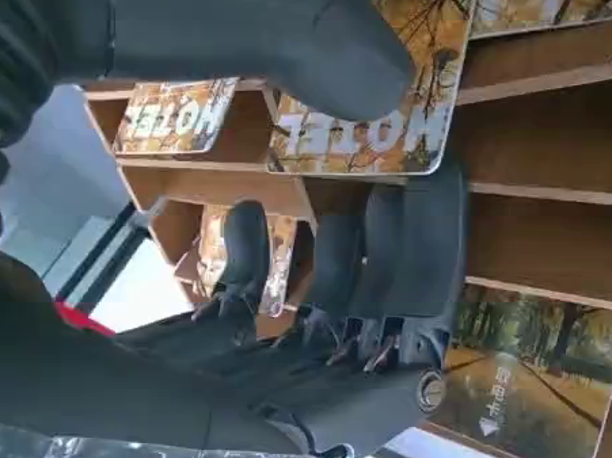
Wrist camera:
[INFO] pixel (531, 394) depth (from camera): 14.4 cm
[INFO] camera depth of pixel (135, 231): 334.3 cm
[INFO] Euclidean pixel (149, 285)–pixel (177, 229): 316.1 cm
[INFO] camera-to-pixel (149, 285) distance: 330.1 cm
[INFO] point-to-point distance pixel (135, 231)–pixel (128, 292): 33.2 cm
